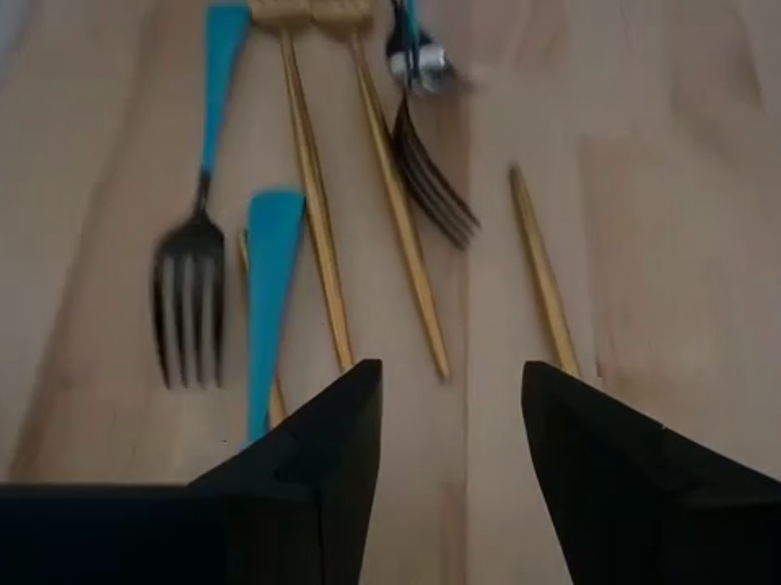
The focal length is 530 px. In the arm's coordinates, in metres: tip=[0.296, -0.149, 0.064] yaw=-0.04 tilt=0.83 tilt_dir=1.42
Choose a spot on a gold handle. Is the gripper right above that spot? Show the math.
Gold handle: at (373, 114)
Where the gripper would land: (420, 451)
Error right in the picture ≈ -0.020 m
Error up in the picture ≈ 0.132 m
Picture right, in the arm's axes = (cos(yaw), sin(yaw)) = (cos(-0.04), sin(-0.04)) = (0.999, -0.040)
Picture up, in the arm's axes = (-sin(yaw), cos(yaw)) = (0.040, 0.999)
Move = error right × picture right + error up × picture up = -0.020 × (0.999, -0.040) + 0.132 × (0.040, 0.999) = (-0.015, 0.133) m
Target = tip + move = (0.296, -0.149) + (-0.015, 0.133) = (0.281, -0.016) m
Length of the move = √((-0.015)² + 0.133²) = 0.134 m
Lined up (within 0.02 m)? 0.134 ≥ 0.02, so no
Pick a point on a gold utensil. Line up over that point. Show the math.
Gold utensil: at (243, 244)
Where the gripper would land: (420, 451)
Error right in the picture ≈ -0.065 m
Error up in the picture ≈ 0.070 m
Picture right, in the arm's axes = (cos(yaw), sin(yaw)) = (cos(-0.04), sin(-0.04)) = (0.999, -0.040)
Picture up, in the arm's axes = (-sin(yaw), cos(yaw)) = (0.040, 0.999)
Move = error right × picture right + error up × picture up = -0.065 × (0.999, -0.040) + 0.070 × (0.040, 0.999) = (-0.062, 0.073) m
Target = tip + move = (0.296, -0.149) + (-0.062, 0.073) = (0.234, -0.076) m
Length of the move = √((-0.062)² + 0.073²) = 0.096 m
Lined up before moving (within 0.02 m)? 0.096 ≥ 0.02, so no
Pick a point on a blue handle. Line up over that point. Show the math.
Blue handle: at (233, 39)
Where the gripper would land: (420, 451)
Error right in the picture ≈ -0.082 m
Error up in the picture ≈ 0.167 m
Picture right, in the arm's axes = (cos(yaw), sin(yaw)) = (cos(-0.04), sin(-0.04)) = (0.999, -0.040)
Picture up, in the arm's axes = (-sin(yaw), cos(yaw)) = (0.040, 0.999)
Move = error right × picture right + error up × picture up = -0.082 × (0.999, -0.040) + 0.167 × (0.040, 0.999) = (-0.075, 0.170) m
Target = tip + move = (0.296, -0.149) + (-0.075, 0.170) = (0.221, 0.021) m
Length of the move = √((-0.075)² + 0.170²) = 0.186 m
Lined up before moving (within 0.02 m)? 0.186 ≥ 0.02, so no
